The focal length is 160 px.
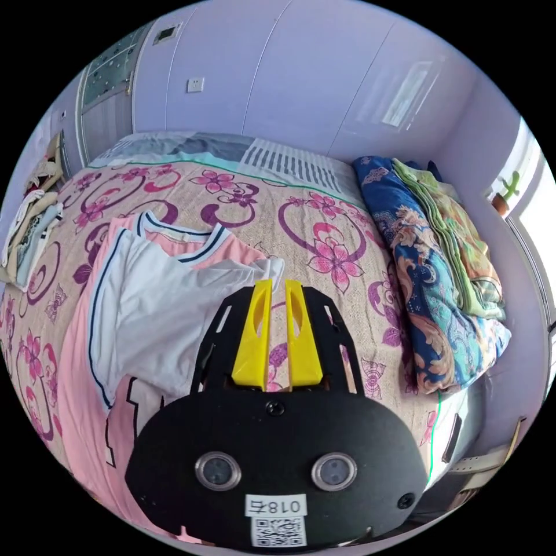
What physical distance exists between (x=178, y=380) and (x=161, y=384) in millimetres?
25

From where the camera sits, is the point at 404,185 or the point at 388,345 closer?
the point at 388,345

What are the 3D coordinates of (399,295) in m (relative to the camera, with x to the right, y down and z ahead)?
(0.294, 0.030, 0.340)

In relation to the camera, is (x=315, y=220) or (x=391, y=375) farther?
(x=315, y=220)

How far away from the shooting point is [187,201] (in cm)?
31.6

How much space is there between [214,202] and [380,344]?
464mm

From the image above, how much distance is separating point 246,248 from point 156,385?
0.261 meters

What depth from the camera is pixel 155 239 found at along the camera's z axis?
0.810 ft

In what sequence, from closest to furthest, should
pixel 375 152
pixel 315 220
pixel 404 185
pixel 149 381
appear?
pixel 149 381 < pixel 315 220 < pixel 404 185 < pixel 375 152

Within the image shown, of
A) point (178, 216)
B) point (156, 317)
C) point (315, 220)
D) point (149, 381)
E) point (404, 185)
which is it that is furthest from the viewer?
point (404, 185)

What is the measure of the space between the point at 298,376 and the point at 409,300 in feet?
1.237

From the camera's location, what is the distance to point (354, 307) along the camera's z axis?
291mm

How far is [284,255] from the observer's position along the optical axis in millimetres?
309

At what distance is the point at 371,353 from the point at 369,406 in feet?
0.861

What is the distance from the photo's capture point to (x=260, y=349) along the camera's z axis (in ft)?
0.232

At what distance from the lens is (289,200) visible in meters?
0.420

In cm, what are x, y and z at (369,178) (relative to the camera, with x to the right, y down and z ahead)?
(38.8, -45.2, 55.9)

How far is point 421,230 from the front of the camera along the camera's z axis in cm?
33.8

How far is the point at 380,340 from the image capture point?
26.9 cm

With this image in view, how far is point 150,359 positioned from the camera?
164 mm

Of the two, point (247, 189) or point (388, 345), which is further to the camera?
point (247, 189)

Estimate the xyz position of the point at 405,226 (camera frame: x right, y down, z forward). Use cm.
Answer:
(34.8, -15.7, 36.0)
